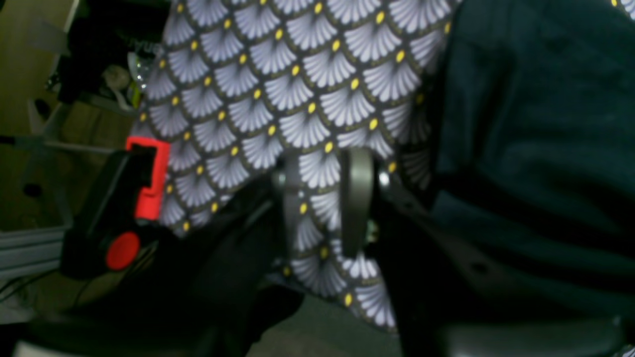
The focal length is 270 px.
For pixel (97, 246) and pixel (86, 172), whose distance to the camera is larger? pixel (86, 172)
Compute the depth difference, pixel (34, 118) minus pixel (157, 134). (Unit: centimetres) 110.1
what is distance of pixel (552, 262) to the camera
(Unit: centimetres) 12.0
